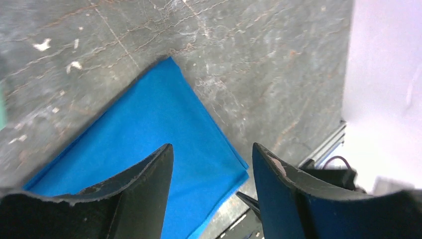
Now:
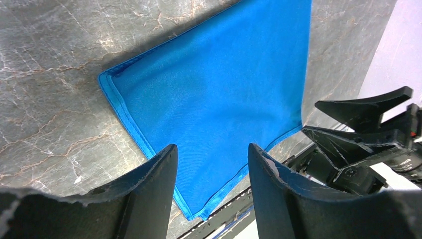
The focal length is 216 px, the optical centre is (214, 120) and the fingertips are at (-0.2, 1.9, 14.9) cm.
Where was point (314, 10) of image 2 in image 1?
[227, 68]
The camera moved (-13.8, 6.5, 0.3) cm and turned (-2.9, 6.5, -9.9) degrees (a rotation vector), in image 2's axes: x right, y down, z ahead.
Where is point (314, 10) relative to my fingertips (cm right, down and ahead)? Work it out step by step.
Same point in image 1: (227, 68)
Lens distortion: small
Corrected for the turn = (227, 68) rotated by (2.9, -6.5, 9.9) degrees = (212, 57)
Parallax in x = 212 − 314 = -102 px
Pixels from centre = 212 − 214 = -2 px
Depth = (focal length × move right − pixels from centre × move ahead) / parallax = (216 × (-13.8) − (-2) × 0.3) / (-102) = (-2980.8 − (-0.6)) / (-102) = -2980.2 / (-102) = 29.2 cm
Right of the camera ≈ 13.7 cm
Down from the camera ≈ -15.1 cm
From the fingertips = (right, down, depth) − fingertips = (13.7, -15.1, 29.2) − (-0.2, 1.9, 14.9) = (13.9, -17.0, 14.3) cm
Would closing now pinch that exact spot? no
